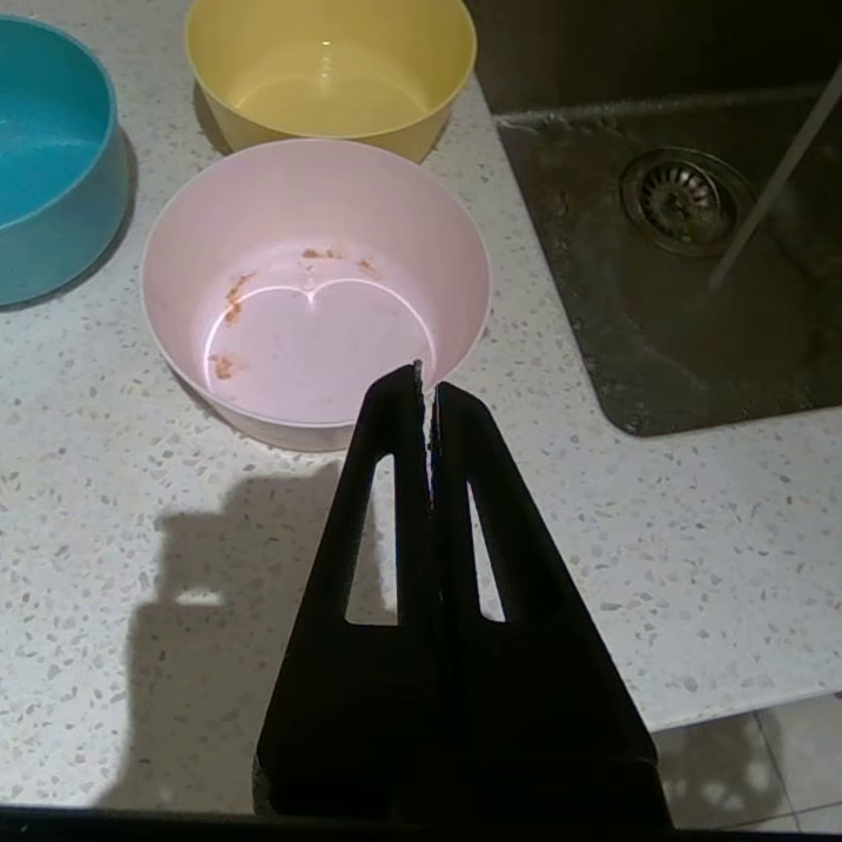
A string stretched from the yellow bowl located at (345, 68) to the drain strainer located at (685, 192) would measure 41.4 centimeters.
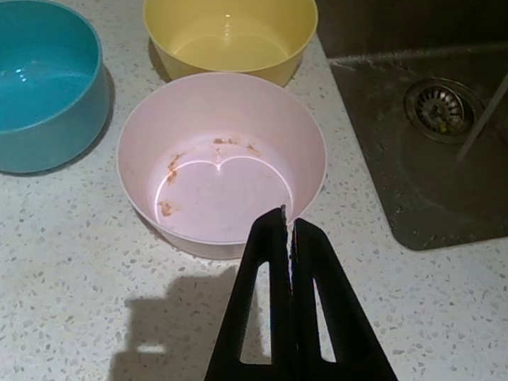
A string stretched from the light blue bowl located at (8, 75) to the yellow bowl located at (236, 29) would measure 17.7 centimeters.
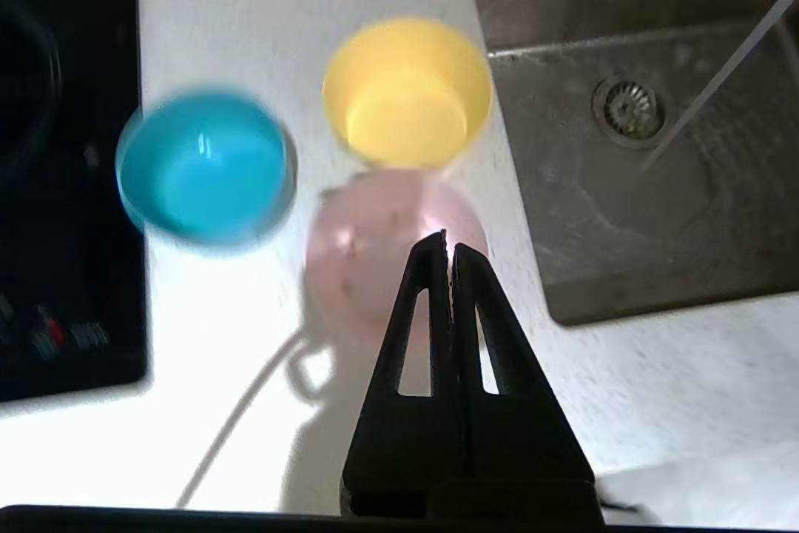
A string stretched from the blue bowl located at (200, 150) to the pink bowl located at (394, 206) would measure 15.8 centimeters.
